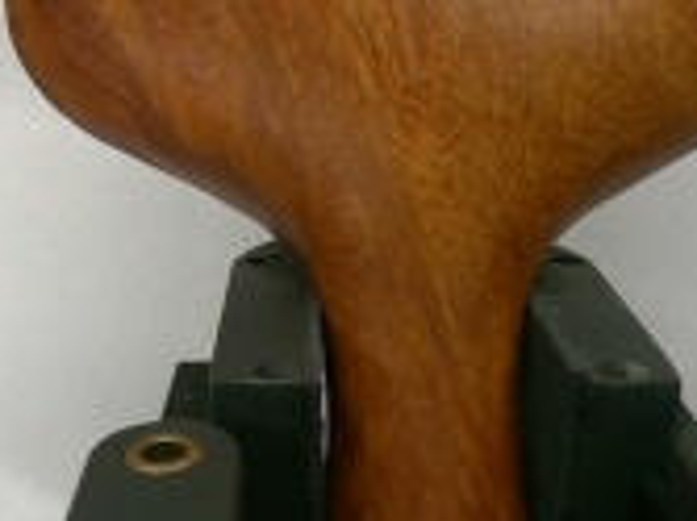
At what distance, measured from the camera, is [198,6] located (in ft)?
0.260

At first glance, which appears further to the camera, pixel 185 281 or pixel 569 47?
pixel 185 281

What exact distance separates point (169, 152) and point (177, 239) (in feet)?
0.311

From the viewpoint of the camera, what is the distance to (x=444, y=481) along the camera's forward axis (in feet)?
0.267

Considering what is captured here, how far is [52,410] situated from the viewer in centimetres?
15.6

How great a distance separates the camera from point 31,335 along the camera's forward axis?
0.165m

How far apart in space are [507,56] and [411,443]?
0.035 metres

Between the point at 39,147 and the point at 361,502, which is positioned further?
the point at 39,147

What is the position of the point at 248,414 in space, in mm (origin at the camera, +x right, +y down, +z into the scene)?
(-8, 13, 74)

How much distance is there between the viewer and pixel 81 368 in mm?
160

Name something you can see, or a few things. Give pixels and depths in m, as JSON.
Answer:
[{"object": "brush", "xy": [419, 64], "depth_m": 0.079}]

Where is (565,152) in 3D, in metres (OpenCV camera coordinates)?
(0.019, -0.010, 0.082)

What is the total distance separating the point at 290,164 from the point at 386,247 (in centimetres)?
1.1

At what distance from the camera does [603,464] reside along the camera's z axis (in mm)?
74

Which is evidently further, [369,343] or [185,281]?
[185,281]

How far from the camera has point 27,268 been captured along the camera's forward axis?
17.4 cm

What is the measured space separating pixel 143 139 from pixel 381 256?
24mm

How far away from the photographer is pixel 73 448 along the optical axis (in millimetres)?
151
